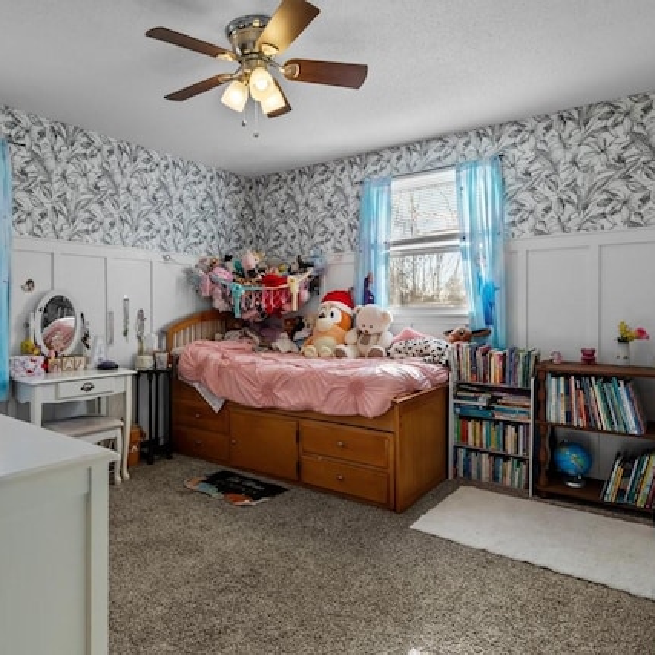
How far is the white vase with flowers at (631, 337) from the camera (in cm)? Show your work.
Endpoints: (624, 320), (624, 364)
Physical span ≈ 26.7 cm
Span in pixels = 364 - 320 = 44 px
Focal length ≈ 500 px
Distance = focal length × physical span / span in pixels = 500 × 26.7 / 44 = 303.4 cm
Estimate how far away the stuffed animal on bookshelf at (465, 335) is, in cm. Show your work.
Endpoints: (444, 335), (492, 332)
Physical span ≈ 34.4 cm
Span in pixels = √((492 - 444)² + (335 - 332)²) = 48 px
Distance = focal length × physical span / span in pixels = 500 × 34.4 / 48 = 358.3 cm
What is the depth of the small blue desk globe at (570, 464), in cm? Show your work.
Endpoints: (572, 441), (572, 487)
Physical span ≈ 29.5 cm
Span in pixels = 487 - 441 = 46 px
Distance = focal length × physical span / span in pixels = 500 × 29.5 / 46 = 320.7 cm
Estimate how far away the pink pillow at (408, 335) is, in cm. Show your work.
Endpoints: (391, 341), (424, 335)
Physical span ≈ 26.0 cm
Span in pixels = √((424 - 391)² + (341 - 335)²) = 34 px
Distance = focal length × physical span / span in pixels = 500 × 26.0 / 34 = 382.4 cm
